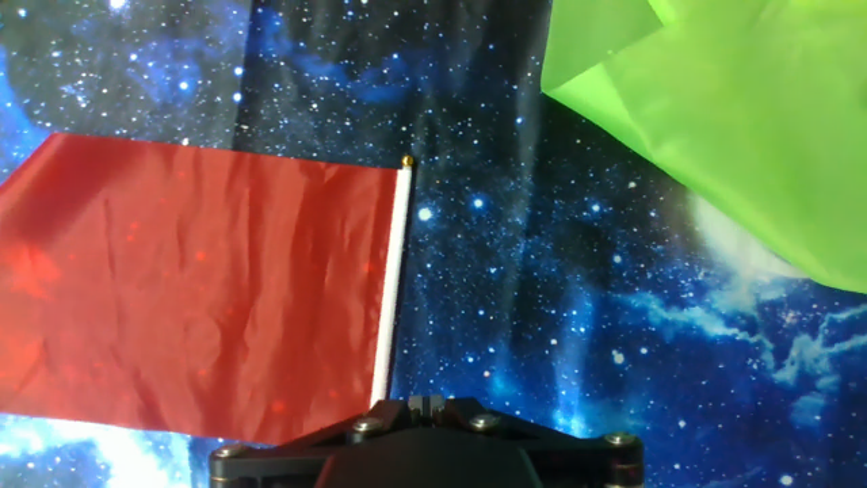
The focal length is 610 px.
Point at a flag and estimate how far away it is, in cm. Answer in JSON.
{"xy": [199, 262], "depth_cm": 43.0}
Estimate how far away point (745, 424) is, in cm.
42.6
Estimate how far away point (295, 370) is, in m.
0.428
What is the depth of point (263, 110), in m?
0.433
